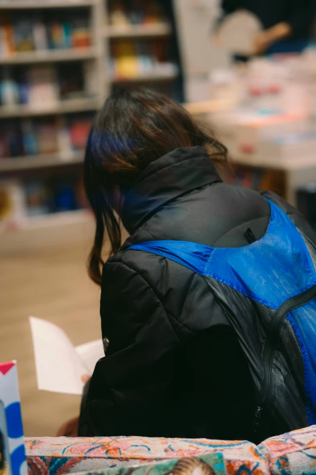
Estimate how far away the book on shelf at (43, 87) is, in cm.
393.8
